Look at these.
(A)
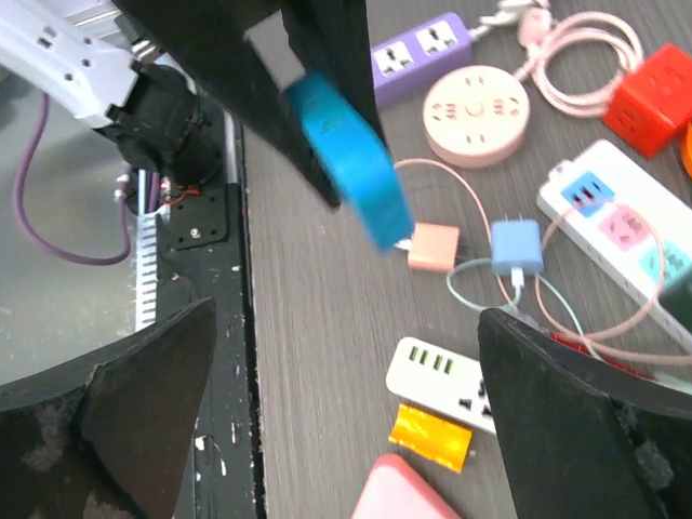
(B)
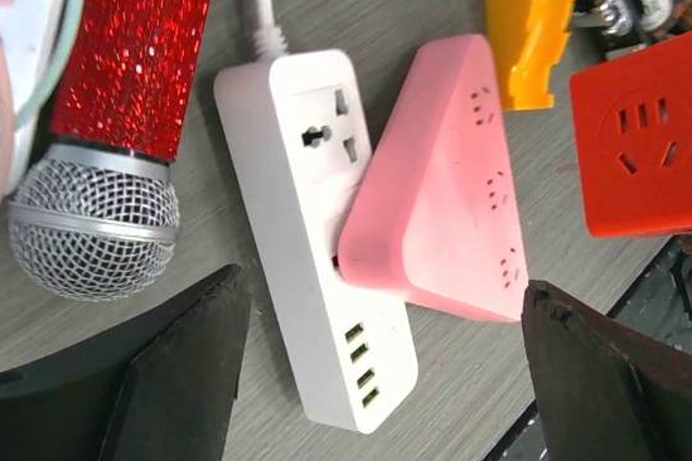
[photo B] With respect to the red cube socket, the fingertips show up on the left side of the frame.
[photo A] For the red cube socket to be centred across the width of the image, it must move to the left.
